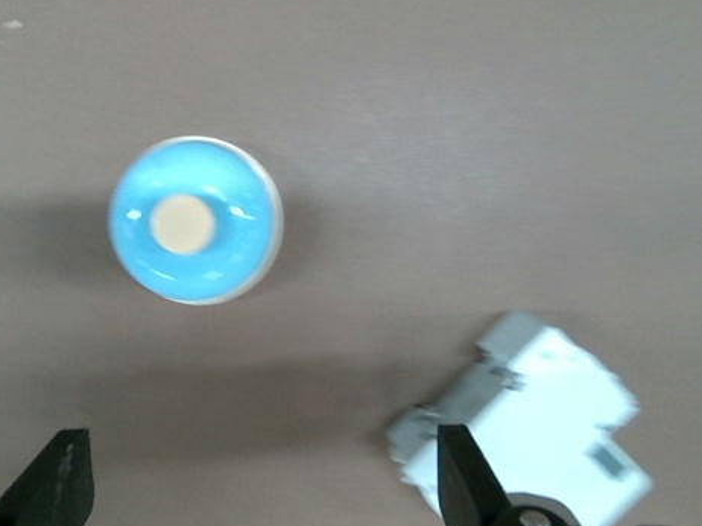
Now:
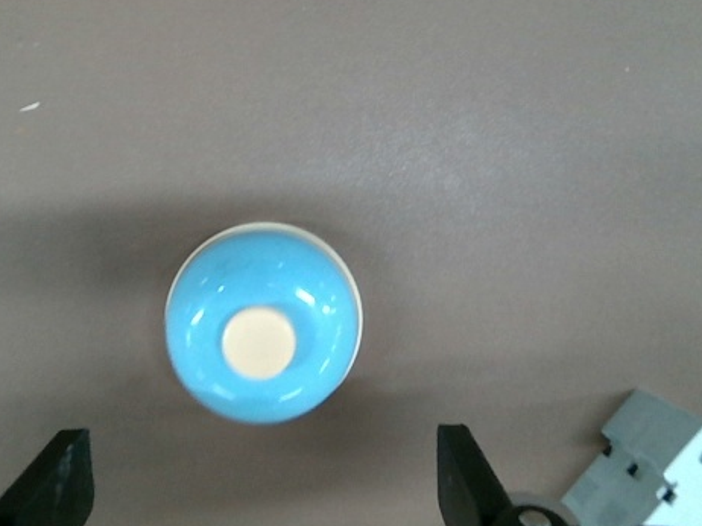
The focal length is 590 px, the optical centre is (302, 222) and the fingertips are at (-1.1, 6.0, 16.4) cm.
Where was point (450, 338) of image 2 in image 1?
[356, 259]
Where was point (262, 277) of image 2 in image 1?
[192, 173]
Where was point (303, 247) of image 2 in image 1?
[233, 158]
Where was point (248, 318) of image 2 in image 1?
[175, 203]
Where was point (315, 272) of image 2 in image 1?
[239, 181]
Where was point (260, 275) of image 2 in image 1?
[191, 171]
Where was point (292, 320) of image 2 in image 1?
[213, 211]
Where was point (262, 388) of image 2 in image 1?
[183, 264]
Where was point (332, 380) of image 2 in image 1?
[243, 274]
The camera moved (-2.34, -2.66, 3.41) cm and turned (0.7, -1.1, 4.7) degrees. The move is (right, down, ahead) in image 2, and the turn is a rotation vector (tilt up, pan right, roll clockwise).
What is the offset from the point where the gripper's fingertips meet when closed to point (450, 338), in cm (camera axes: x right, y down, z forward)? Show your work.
Match in image 1: (356, 259)
Lens distortion: small
Corrected for the turn = (356, 259) rotated by (-0.7, 1.1, -4.7) degrees = (371, 261)
Disparity in x = 371 - 450 = -79 px
Pixels from centre = 371 - 302 = 69 px
Depth = (focal length * move right - pixels from centre * move ahead) / disparity = (590 * (-2.34) - 69 * 3.41) / (-79) = (-1380.6 - 235.29) / (-79) = -1615.89 / (-79) = 20.5 cm
Right of the camera = (x - centre x) * depth / focal length = (450 - 302) * 20.5 / 590 = 5.1 cm
Down from the camera = (y - centre y) * depth / focal length = (338 - 222) * 20.5 / 590 = 4.0 cm
From the fingertips = (right, down, depth) - fingertips = (5.1, 4.0, 20.5) - (-1.1, 6.0, 16.4) = (6.2, -2.0, 4.1) cm
Between the fingers? no
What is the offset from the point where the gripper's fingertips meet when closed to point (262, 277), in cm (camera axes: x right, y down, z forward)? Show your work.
Match in image 1: (192, 173)
Lens distortion: small
Corrected for the turn = (192, 173) rotated by (-0.7, 1.1, -4.7) degrees = (200, 189)
Disparity in y = 189 - 277 = -88 px
Pixels from centre = 189 - 222 = -33 px
Depth = (focal length * move down - pixels from centre * move ahead) / disparity = (590 * (-2.66) - (-33) * 3.41) / (-88) = (-1569.4 - (-112.53)) / (-88) = -1456.87 / (-88) = 16.6 cm
Right of the camera = (x - centre x) * depth / focal length = (262 - 302) * 16.6 / 590 = -1.1 cm
Down from the camera = (y - centre y) * depth / focal length = (277 - 222) * 16.6 / 590 = 1.5 cm
From the fingertips = (right, down, depth) - fingertips = (-1.1, 1.5, 16.6) - (-1.1, 6.0, 16.4) = (0.0, -4.5, 0.2) cm
Between the fingers? no
